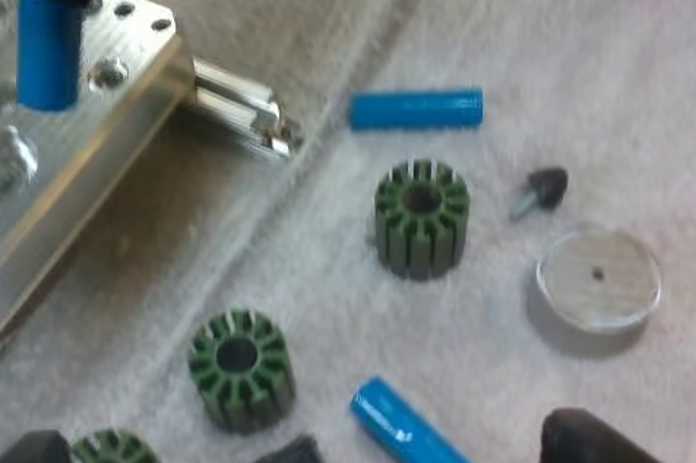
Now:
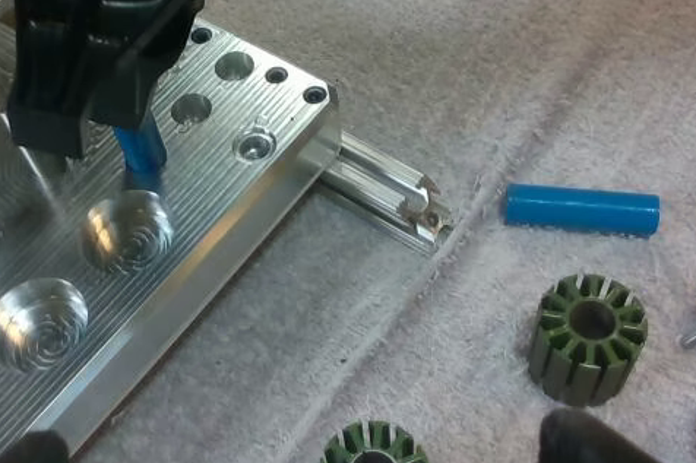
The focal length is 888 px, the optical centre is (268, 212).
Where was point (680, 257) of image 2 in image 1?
[506, 143]
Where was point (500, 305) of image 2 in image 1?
[351, 203]
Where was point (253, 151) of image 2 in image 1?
[108, 82]
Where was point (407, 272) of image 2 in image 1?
[266, 184]
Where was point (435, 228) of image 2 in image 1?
[288, 142]
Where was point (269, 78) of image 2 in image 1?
[118, 13]
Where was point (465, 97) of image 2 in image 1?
[311, 22]
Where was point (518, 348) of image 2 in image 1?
[368, 238]
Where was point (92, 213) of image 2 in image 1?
out of view
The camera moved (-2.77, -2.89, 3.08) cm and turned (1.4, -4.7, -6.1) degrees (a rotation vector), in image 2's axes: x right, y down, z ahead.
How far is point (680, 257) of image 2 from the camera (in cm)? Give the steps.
Same point in image 1: (506, 143)
Lens distortion: small
Corrected for the turn = (506, 143) rotated by (-1.4, 4.7, 6.1) degrees = (591, 193)
Disparity in x = 591 − 680 = -89 px
Pixels from centre = 591 − 268 = 323 px
Depth = (focal length × move right − pixels from centre × move ahead) ÷ disparity = (888 × (-2.77) − 323 × 3.08) ÷ (-89) = (-2459.76 − 994.84) ÷ (-89) = -3454.6 ÷ (-89) = 38.8 cm
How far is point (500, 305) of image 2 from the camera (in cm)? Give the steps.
Same point in image 1: (351, 203)
Lens distortion: small
Corrected for the turn = (351, 203) rotated by (-1.4, 4.7, 6.1) degrees = (424, 238)
Disparity in x = 424 − 500 = -76 px
Pixels from centre = 424 − 268 = 156 px
Depth = (focal length × move right − pixels from centre × move ahead) ÷ disparity = (888 × (-2.77) − 156 × 3.08) ÷ (-76) = (-2459.76 − 480.48) ÷ (-76) = -2940.24 ÷ (-76) = 38.7 cm
